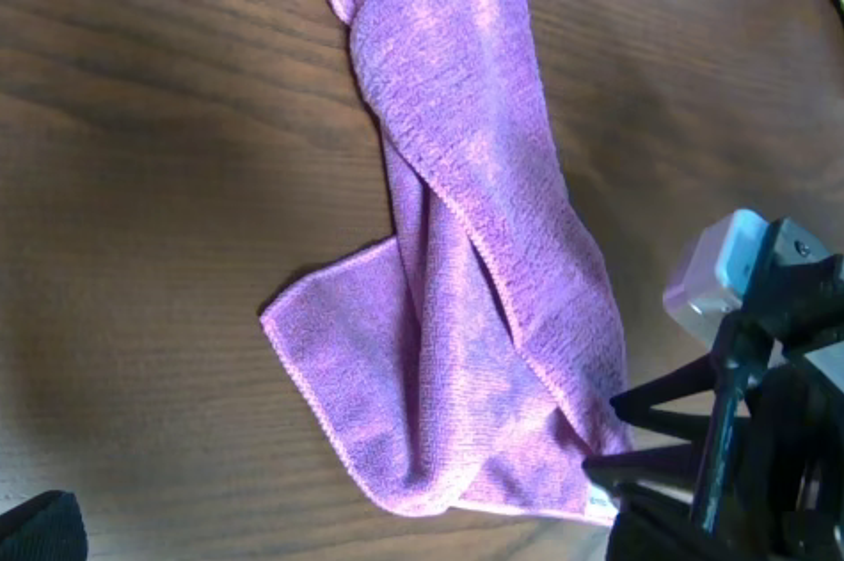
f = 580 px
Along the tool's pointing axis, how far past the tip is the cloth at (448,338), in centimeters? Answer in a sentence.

The fingertips would draw level with the cloth at (448,338) after a forward move of 14cm.

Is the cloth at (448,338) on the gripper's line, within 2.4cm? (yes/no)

No.

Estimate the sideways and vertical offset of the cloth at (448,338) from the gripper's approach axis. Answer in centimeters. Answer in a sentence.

To center the cloth at (448,338) on the tool axis, the gripper moves 4cm to the right and 4cm down.

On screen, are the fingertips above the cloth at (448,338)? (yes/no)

No.

